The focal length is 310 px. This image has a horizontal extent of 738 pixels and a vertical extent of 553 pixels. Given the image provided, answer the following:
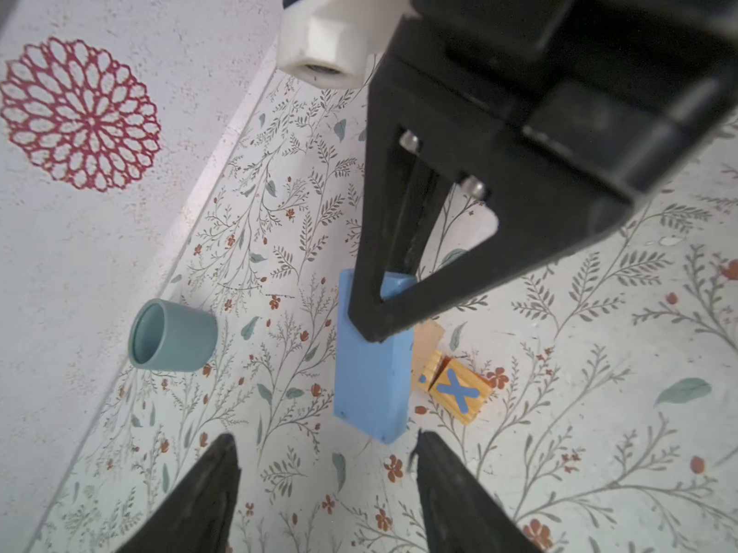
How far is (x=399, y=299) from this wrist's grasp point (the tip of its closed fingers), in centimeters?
4.9

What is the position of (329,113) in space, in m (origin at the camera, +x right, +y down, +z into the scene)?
(-0.056, -0.204, 0.407)

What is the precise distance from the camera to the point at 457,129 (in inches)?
2.80

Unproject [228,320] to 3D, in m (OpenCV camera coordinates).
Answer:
(-0.183, 0.053, 0.381)

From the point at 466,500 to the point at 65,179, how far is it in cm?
54.5

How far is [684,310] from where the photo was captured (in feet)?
0.696

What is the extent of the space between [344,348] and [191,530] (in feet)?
0.252

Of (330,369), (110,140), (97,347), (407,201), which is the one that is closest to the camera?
(407,201)

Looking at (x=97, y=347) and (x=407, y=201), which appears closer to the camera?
(x=407, y=201)

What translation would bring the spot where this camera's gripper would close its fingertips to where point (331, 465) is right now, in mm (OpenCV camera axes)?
(-22, 106, 180)

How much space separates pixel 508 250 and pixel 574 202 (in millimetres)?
15

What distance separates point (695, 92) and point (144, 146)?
56.0 cm

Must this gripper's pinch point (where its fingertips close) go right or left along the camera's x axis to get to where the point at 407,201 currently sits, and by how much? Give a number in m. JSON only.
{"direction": "right", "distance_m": 0.025}

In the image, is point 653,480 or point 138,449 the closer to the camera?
point 653,480

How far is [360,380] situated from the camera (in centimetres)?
12.6

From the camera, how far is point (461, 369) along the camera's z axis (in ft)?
0.739

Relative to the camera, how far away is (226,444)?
8.3cm

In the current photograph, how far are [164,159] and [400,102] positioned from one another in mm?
517

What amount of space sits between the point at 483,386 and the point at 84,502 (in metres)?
0.577

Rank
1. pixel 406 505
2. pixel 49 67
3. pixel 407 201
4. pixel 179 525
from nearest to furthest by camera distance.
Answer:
pixel 179 525, pixel 407 201, pixel 406 505, pixel 49 67

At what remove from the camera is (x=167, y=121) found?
17.26 inches

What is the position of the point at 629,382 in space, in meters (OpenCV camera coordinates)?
(0.158, 0.061, 0.212)

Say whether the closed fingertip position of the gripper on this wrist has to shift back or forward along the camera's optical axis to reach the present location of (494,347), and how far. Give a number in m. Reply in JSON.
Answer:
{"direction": "forward", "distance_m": 0.154}

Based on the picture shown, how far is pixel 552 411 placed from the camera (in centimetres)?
22.3

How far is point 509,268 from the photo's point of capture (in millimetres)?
73

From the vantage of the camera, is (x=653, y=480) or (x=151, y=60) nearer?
(x=653, y=480)

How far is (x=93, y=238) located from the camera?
0.412m
